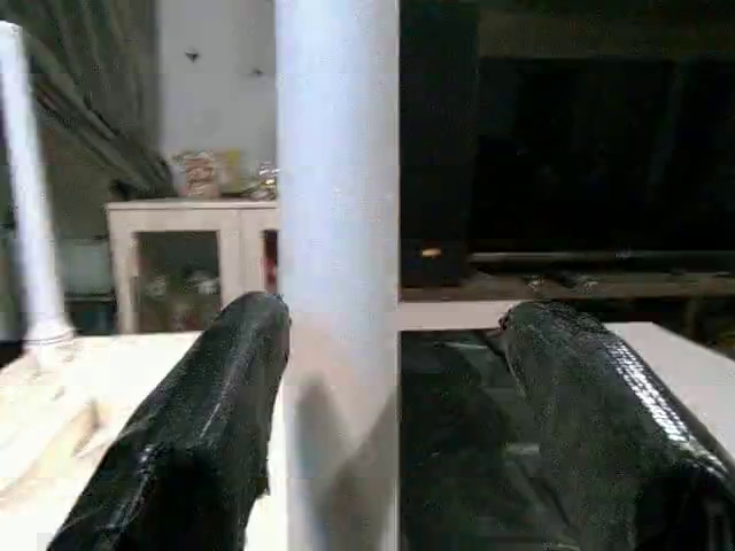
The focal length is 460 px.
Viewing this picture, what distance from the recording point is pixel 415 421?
431 millimetres

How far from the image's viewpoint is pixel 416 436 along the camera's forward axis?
1.334ft

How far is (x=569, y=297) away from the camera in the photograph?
1268mm

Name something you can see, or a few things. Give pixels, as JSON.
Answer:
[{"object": "leg", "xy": [338, 264]}]

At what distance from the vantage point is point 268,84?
1.874 metres

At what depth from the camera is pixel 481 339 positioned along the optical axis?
0.652 meters

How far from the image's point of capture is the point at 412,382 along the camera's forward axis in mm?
514

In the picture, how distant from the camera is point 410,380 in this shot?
1.704ft
